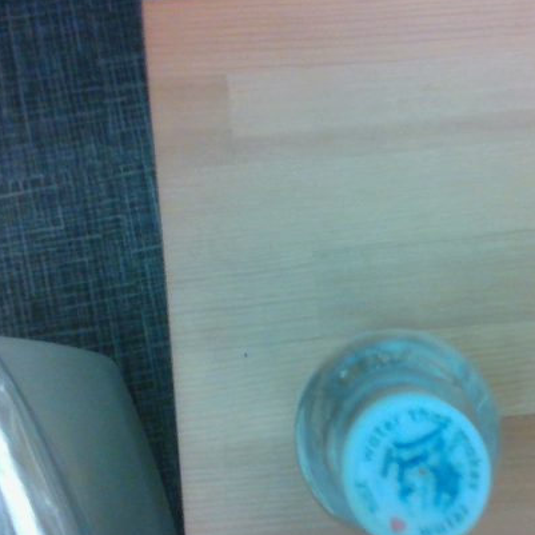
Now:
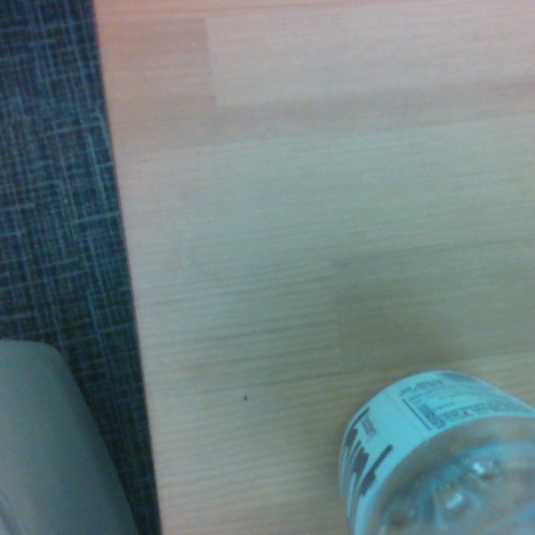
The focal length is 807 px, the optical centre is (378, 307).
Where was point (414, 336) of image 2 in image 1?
[376, 312]
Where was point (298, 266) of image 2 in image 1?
[288, 256]
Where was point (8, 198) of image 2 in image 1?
[79, 229]
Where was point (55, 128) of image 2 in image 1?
[122, 171]
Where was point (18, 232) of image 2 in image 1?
[85, 259]
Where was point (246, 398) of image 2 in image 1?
[246, 354]
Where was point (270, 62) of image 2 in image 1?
[272, 105]
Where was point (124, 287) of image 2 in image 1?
hidden
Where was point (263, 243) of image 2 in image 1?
[262, 238]
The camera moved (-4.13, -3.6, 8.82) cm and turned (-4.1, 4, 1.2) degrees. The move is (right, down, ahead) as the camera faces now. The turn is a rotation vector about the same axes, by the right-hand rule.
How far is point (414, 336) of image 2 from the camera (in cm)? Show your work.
Same point in image 1: (376, 312)
Lens distortion: small
Corrected for the turn = (376, 312) rotated by (4.1, -4, -1.2) degrees = (319, 255)
Disparity in x = 319 - 414 = -95 px
Pixels from centre = 319 - 378 = -59 px
Depth = (focal length * move right - pixels from centre * move ahead) / disparity = (807 * (-4.13) - (-59) * 8.82) / (-95) = (-3332.91 - (-520.38)) / (-95) = -2812.53 / (-95) = 29.6 cm
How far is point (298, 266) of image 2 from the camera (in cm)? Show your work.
Same point in image 1: (288, 256)
Lens distortion: small
Corrected for the turn = (288, 256) rotated by (4.1, -4, -1.2) degrees = (228, 199)
Disparity in x = 228 - 298 = -70 px
Pixels from centre = 228 - 378 = -150 px
Depth = (focal length * move right - pixels from centre * move ahead) / disparity = (807 * (-4.13) - (-150) * 8.82) / (-70) = (-3332.91 - (-1323)) / (-70) = -2009.91 / (-70) = 28.7 cm
